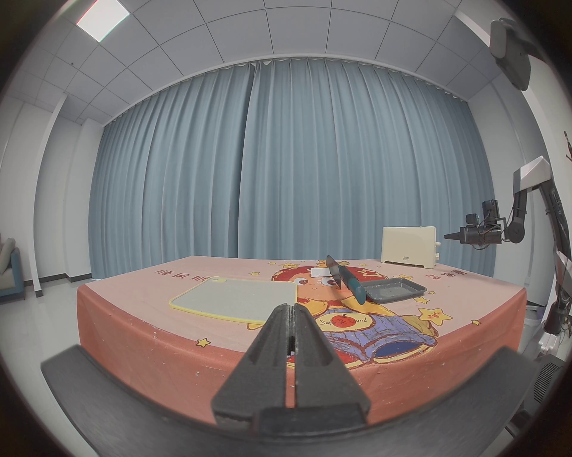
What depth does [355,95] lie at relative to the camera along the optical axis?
116.1 centimetres

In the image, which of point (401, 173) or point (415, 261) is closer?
point (415, 261)

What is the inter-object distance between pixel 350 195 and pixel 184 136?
1.71 m

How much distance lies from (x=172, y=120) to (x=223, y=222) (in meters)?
1.48

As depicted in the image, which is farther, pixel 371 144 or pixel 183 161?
pixel 183 161

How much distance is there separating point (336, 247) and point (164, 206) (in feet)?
5.50

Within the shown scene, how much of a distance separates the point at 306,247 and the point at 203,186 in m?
1.04

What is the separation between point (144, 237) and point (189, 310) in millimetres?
1769

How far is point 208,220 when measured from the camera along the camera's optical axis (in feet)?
4.05

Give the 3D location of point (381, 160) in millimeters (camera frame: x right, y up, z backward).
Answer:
(821, 580, -1149)

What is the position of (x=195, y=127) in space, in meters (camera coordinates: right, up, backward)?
(-0.953, 1.055, -1.298)

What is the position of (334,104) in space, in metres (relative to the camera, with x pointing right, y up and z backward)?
(0.449, 1.152, -1.173)

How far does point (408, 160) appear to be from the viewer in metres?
1.13

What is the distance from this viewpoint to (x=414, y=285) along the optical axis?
0.999 ft

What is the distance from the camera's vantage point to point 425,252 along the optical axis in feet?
1.50

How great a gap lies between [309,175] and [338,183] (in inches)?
9.49

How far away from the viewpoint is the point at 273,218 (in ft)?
4.04

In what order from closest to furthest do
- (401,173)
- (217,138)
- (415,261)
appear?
(415,261) → (401,173) → (217,138)

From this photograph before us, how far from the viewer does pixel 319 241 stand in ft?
3.87

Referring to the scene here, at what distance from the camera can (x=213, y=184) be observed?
1226mm

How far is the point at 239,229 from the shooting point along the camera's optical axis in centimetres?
118.7

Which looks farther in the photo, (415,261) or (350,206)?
(350,206)

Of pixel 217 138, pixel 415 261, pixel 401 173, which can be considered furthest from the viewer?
pixel 217 138
